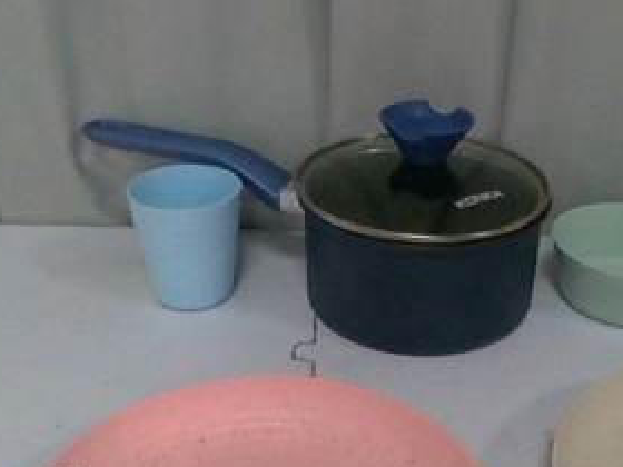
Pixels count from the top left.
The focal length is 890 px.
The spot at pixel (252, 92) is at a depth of 64.9 centimeters.
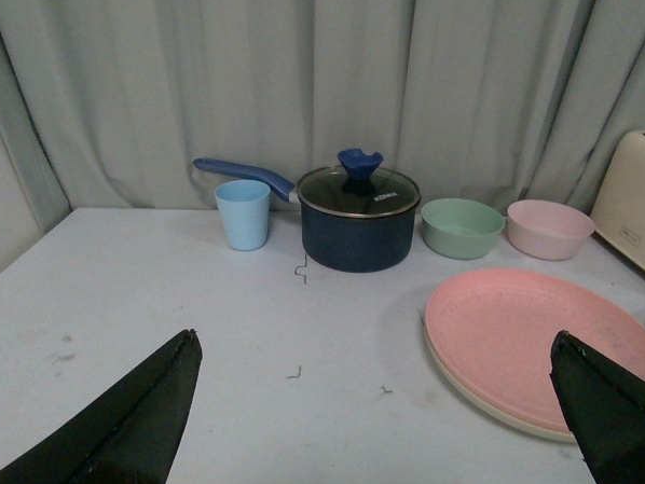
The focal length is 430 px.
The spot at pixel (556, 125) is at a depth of 62.3 centimeters.
